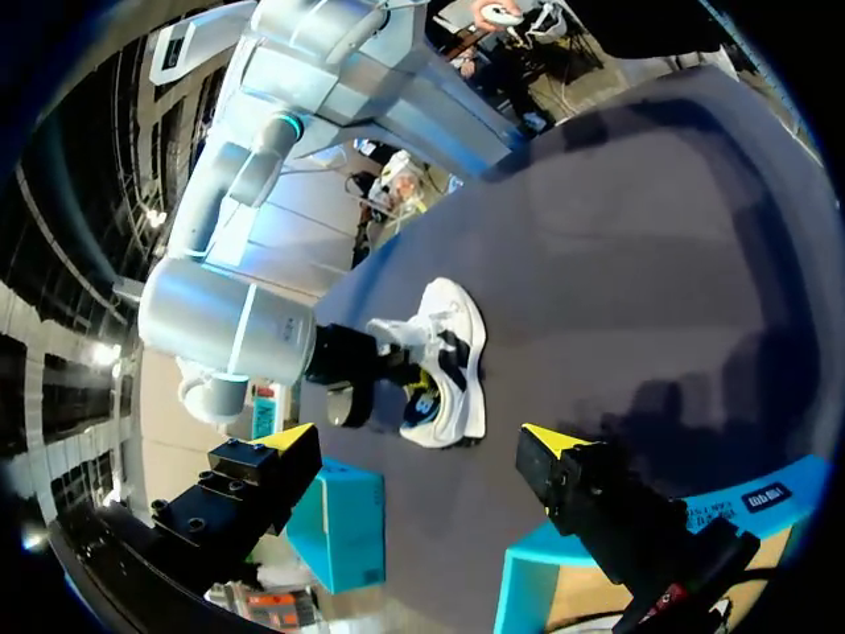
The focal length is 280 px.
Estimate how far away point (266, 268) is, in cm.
213.3
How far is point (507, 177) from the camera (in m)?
0.49
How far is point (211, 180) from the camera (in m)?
0.42
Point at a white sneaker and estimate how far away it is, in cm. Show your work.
Location: (444, 337)
Endpoints: (419, 308), (461, 439)
Size in pixels = √((461 − 419)² + (439 − 308)²) = 138 px
True size ≈ 21.0 cm
Distance from the camera = focal length × true size ÷ size in pixels = 280 × 21.0 ÷ 138 = 42.6 cm
